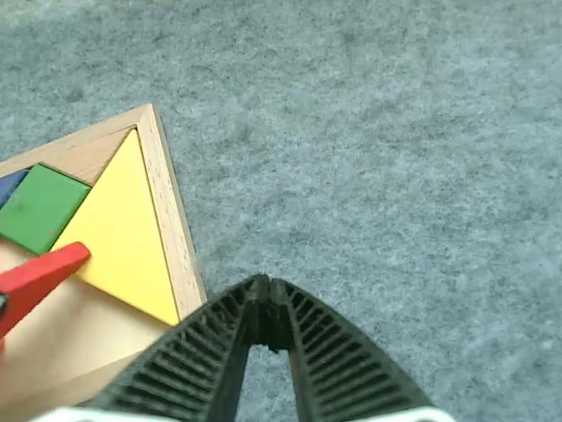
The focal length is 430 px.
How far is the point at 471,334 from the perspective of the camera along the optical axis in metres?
0.148

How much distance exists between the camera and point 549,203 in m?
0.160

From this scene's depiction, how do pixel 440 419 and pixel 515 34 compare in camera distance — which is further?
pixel 515 34

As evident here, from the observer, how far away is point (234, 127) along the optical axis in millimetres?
203

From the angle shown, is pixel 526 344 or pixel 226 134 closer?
pixel 526 344

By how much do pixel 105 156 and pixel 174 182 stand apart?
3.4cm

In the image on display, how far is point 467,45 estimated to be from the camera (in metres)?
0.197

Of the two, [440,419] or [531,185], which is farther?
[531,185]

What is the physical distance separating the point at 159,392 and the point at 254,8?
0.207 meters

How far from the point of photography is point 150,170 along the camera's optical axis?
19.1 cm

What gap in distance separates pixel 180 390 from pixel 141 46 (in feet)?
0.670

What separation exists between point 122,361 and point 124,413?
9.2 cm

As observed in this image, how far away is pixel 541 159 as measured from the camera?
168 millimetres

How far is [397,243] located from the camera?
0.166 m

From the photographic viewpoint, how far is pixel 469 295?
0.153 meters

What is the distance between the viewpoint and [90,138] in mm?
205

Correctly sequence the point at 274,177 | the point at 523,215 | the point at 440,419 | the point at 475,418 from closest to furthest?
the point at 440,419 → the point at 475,418 → the point at 523,215 → the point at 274,177

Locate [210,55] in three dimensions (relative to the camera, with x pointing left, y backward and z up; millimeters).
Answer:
(36, -225, 80)

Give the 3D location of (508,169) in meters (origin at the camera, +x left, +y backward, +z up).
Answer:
(-0.090, -0.169, 0.016)

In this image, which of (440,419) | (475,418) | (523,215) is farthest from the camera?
(523,215)

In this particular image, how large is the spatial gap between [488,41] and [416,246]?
0.346 feet

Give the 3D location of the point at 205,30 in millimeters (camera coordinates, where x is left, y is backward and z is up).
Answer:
(40, -233, 96)

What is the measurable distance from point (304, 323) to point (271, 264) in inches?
2.71
